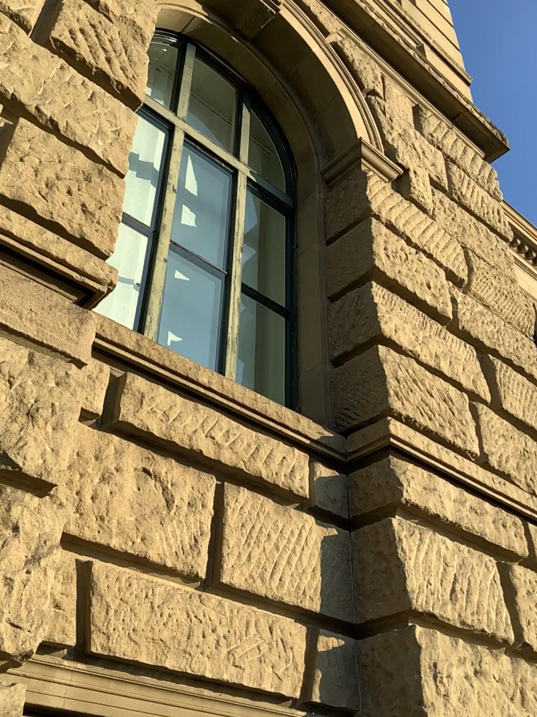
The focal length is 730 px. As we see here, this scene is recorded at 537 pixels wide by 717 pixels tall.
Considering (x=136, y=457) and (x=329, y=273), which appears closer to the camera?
(x=136, y=457)

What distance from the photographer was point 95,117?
10.6ft

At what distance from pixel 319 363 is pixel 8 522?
99.1 inches

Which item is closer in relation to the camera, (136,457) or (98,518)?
(98,518)

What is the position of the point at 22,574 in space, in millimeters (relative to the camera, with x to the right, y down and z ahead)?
(-689, 604, 2078)

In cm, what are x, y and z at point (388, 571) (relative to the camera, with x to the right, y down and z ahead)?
(55, 97, 339)

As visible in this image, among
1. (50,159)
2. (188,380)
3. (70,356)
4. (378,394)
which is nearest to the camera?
(70,356)

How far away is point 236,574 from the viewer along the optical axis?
3.07 m

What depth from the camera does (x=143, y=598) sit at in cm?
272

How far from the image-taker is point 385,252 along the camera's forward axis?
15.2 ft

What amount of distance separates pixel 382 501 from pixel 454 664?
766mm

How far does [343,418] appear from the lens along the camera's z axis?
3953 millimetres

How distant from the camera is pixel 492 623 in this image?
11.8 ft

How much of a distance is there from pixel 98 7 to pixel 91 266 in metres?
1.64

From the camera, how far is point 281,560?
328 cm

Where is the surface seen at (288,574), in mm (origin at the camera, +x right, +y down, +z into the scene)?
(88, 950, 3272)

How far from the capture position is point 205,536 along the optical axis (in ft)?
10.0

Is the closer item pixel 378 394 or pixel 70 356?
pixel 70 356

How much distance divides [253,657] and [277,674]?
0.48 feet

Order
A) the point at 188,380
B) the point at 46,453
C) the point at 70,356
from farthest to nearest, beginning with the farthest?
the point at 188,380 > the point at 70,356 > the point at 46,453

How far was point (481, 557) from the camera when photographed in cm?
381

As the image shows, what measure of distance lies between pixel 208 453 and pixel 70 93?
1.69 metres

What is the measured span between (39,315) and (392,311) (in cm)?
236
